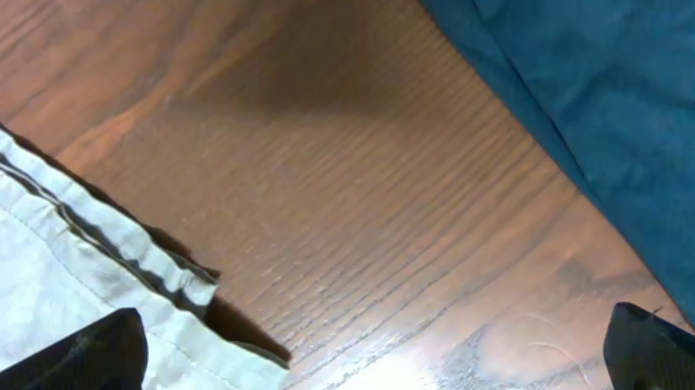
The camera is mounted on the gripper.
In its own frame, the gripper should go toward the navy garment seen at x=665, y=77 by 14.3 centimetres to the right and 2.0 centimetres up.
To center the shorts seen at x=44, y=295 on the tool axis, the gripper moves 16.6 centimetres to the left and 8.1 centimetres down.
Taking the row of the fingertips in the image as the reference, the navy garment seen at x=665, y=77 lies above it.
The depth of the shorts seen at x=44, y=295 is 23.4 centimetres.
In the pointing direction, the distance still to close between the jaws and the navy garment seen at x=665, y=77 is 15.7 centimetres.
